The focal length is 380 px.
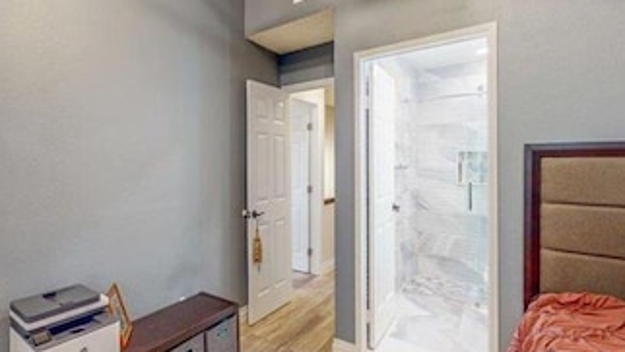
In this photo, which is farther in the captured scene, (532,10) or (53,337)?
(532,10)

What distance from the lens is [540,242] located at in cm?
230

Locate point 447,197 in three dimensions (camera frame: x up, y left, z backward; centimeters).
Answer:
(-21, -126, -456)

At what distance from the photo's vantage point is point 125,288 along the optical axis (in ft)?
6.71

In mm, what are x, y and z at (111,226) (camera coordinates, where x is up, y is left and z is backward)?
(-292, 1171, -1957)

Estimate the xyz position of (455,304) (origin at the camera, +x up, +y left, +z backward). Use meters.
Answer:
(-1.20, -1.20, -4.14)

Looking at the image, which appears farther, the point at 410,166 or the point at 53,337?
the point at 410,166

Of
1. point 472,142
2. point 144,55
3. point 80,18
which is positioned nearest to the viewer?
point 80,18

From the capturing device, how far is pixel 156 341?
1.89 metres

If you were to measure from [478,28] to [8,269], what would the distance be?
8.88 feet

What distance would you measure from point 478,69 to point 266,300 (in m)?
3.01

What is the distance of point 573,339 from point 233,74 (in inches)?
97.1

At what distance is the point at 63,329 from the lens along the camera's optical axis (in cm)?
143

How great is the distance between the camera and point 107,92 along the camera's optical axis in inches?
75.2

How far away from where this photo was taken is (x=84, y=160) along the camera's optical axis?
5.89 ft

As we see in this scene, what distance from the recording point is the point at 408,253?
4.42 m

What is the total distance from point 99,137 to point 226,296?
1648mm

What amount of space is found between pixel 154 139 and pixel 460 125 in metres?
3.26

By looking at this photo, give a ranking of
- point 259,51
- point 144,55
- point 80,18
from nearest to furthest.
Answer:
point 80,18 < point 144,55 < point 259,51

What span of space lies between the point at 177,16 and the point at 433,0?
158cm

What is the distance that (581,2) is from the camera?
2.20 metres

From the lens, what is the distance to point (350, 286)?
2.82m

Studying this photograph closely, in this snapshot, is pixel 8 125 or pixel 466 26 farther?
pixel 466 26
